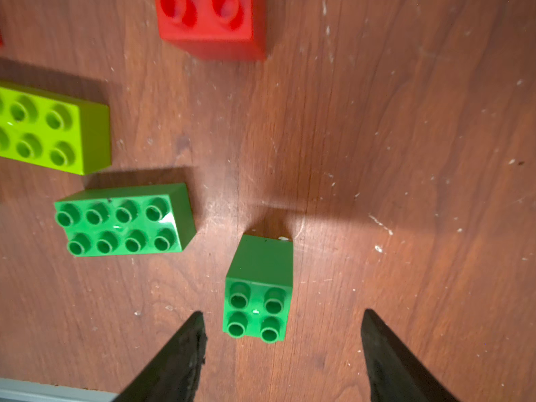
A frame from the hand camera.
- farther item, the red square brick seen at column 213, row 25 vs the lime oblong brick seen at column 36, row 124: the lime oblong brick
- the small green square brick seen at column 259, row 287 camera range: 10.6 cm
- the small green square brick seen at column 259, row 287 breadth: 3.1 cm
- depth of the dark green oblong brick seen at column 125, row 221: 11.7 cm
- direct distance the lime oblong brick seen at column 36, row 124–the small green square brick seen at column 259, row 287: 12.5 cm
